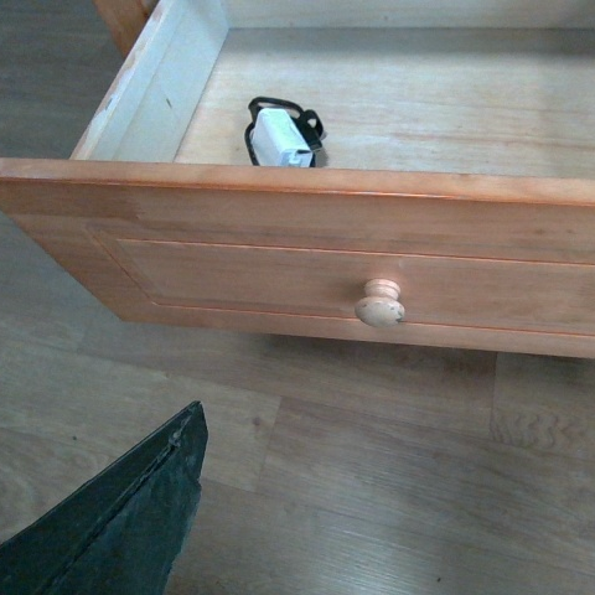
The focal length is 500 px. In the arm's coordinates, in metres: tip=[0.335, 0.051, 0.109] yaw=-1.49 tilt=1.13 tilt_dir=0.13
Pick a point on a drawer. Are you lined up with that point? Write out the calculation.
Drawer: pixel (372, 267)
Spot straight below the gripper: (409, 591)
Gap right in the picture ~ -0.011 m
Gap up in the picture ~ 0.112 m
Picture right, in the arm's axes = (cos(yaw), sin(yaw)) = (cos(-1.49), sin(-1.49)) = (0.081, -0.997)
Picture up, in the arm's axes = (-sin(yaw), cos(yaw)) = (0.997, 0.081)
Move = gap right * picture right + gap up * picture up = -0.011 * (0.081, -0.997) + 0.112 * (0.997, 0.081) = (0.111, 0.020) m
Target = tip + move = (0.335, 0.051) + (0.111, 0.020) = (0.446, 0.071) m
Distance to move = sqrt(0.111**2 + 0.020**2) = 0.113 m
Lined up (within 0.02 m)? 0.113 >= 0.02, so no
